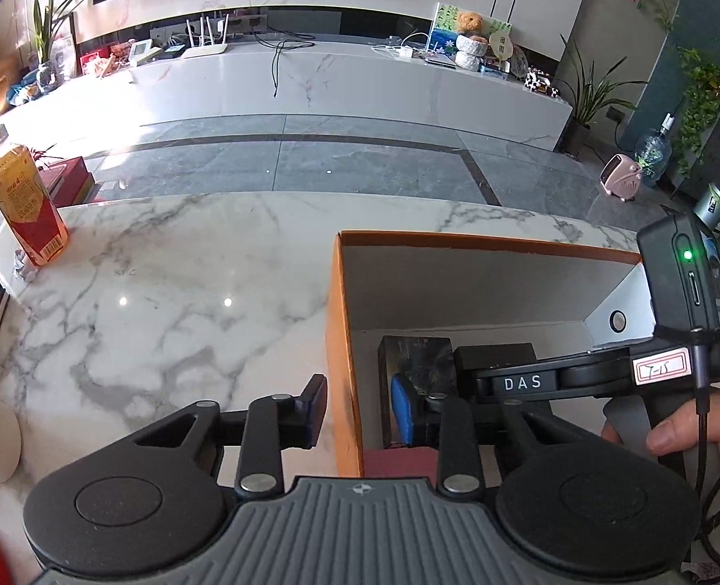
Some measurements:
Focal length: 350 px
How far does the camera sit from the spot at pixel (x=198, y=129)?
125.6 centimetres.

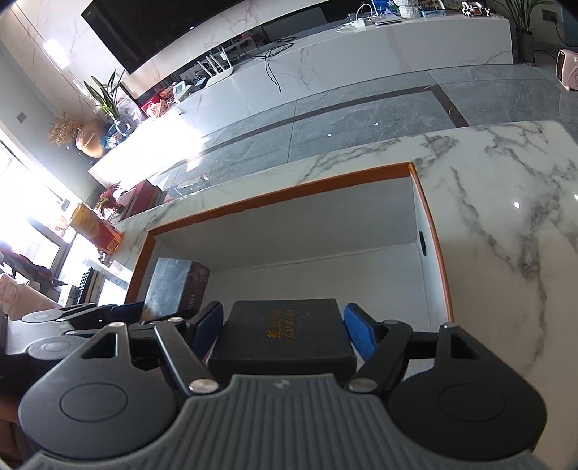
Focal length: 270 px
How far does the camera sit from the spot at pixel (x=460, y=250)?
24.7 centimetres.

